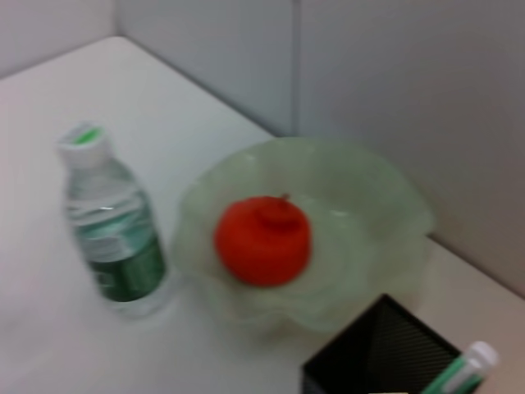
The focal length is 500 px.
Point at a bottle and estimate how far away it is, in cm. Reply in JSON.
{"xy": [111, 229], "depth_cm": 35.0}
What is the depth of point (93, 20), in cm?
77.6
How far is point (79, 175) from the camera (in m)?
0.330
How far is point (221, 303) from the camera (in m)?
0.373
